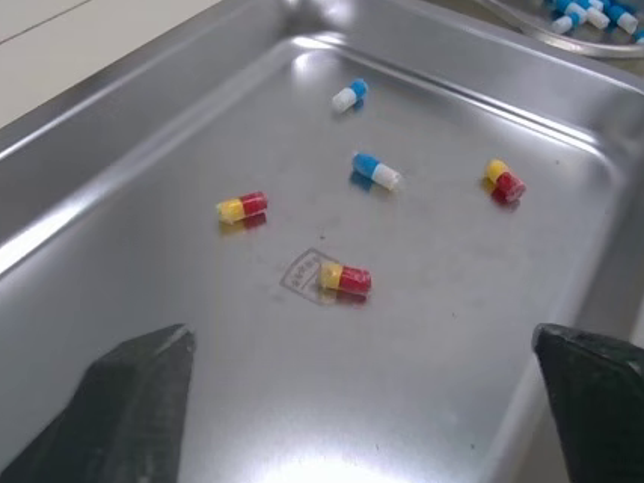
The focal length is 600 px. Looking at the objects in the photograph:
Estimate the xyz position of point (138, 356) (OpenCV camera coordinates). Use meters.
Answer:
(-0.026, 0.016, 0.083)

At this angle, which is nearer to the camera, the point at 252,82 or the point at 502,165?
the point at 502,165

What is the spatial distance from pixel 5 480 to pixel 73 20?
281 mm

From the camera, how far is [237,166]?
0.755 ft

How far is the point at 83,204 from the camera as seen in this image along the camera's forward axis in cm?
20.8

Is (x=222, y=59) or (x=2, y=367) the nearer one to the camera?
(x=2, y=367)

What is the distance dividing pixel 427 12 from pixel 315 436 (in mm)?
204

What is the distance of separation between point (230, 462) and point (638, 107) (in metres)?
0.208

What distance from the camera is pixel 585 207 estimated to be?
0.757 ft

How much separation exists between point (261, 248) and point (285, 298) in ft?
0.075

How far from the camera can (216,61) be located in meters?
0.261

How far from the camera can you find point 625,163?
0.240 meters

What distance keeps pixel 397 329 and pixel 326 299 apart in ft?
0.079

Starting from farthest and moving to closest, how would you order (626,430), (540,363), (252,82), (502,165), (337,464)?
(252,82) > (502,165) > (337,464) > (540,363) > (626,430)

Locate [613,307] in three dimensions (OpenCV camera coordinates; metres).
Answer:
(0.089, 0.020, 0.182)

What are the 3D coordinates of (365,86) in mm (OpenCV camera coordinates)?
(19, -67, 267)

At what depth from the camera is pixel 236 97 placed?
0.262m

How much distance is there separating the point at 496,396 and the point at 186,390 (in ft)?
0.333

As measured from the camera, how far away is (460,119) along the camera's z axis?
26.4 cm

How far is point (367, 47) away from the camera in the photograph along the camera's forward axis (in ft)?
0.951

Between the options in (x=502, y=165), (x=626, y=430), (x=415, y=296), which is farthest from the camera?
(x=502, y=165)

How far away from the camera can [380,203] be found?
0.223m

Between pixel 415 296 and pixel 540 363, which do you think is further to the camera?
pixel 415 296
